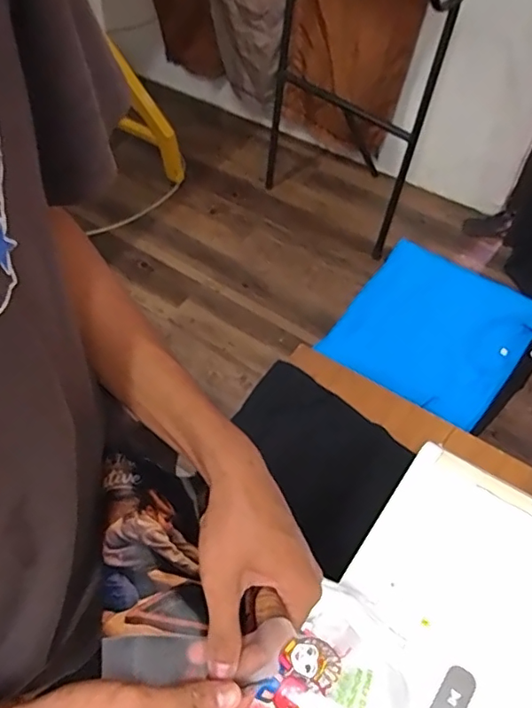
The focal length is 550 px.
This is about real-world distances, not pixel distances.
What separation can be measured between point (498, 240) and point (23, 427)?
6.704 feet

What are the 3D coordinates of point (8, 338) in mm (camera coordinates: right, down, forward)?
(-120, -7, 251)

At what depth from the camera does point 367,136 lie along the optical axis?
203.9 cm

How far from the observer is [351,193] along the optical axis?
6.877 ft

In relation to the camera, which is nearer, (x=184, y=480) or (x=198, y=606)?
(x=198, y=606)

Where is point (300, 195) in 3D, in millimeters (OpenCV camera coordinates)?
(131, -622, 2191)

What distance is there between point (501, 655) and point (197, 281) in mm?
1647

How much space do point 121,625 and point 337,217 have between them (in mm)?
1867

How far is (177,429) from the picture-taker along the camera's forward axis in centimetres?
36.6

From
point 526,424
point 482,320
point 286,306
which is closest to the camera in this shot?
point 482,320

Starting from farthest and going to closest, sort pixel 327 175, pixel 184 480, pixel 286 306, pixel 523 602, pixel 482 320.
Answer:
pixel 327 175 > pixel 286 306 > pixel 482 320 > pixel 523 602 > pixel 184 480

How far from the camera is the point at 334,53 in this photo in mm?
1807

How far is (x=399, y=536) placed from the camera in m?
0.518

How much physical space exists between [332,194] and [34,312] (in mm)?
1995

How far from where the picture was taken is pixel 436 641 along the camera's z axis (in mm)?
455

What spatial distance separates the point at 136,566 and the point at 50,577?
0.054 metres

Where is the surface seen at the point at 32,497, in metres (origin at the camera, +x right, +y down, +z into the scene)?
(-0.128, 0.079, 0.292)

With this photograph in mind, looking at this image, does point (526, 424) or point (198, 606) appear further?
point (526, 424)

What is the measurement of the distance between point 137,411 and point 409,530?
297 millimetres

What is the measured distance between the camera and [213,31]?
82.02 inches

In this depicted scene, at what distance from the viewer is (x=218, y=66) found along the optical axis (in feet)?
7.083

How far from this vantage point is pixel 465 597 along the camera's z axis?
0.476 m
